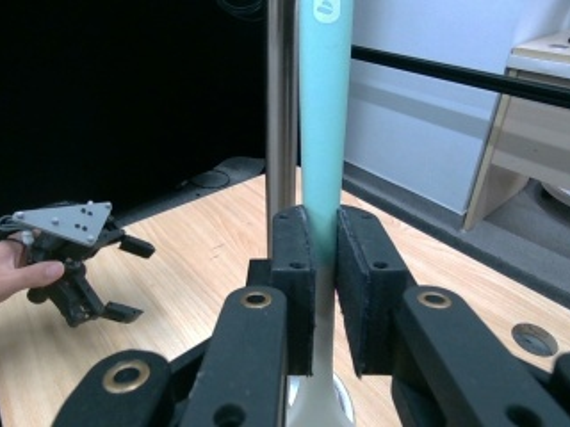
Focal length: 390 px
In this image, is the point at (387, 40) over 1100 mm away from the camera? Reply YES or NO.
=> YES
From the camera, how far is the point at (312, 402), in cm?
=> Approximately 13.3 cm
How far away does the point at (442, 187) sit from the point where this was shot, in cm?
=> Approximately 166.3 cm
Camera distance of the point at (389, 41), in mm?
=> Approximately 1578 mm
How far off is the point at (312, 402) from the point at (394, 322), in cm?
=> Approximately 7.3 cm
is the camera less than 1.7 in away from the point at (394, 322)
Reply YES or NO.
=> NO
